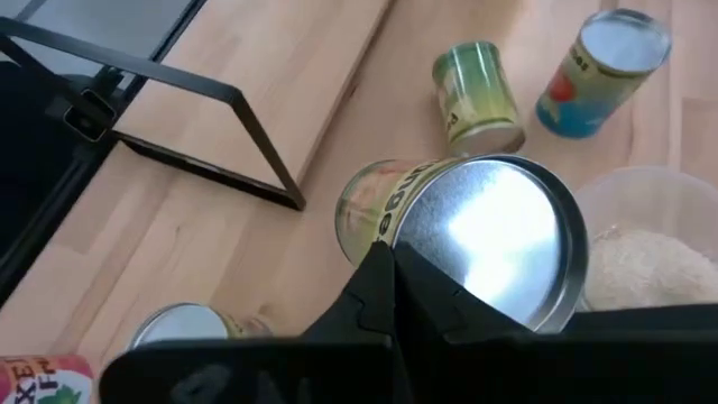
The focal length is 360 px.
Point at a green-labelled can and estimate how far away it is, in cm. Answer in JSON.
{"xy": [477, 104], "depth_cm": 31.2}
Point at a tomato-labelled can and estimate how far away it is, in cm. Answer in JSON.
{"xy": [619, 49], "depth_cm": 28.6}
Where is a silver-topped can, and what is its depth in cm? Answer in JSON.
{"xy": [482, 211], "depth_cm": 13.1}
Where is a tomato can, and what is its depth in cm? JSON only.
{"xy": [187, 320], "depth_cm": 22.8}
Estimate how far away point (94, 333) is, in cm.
32.2
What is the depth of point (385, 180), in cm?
14.3
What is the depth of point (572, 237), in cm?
13.6
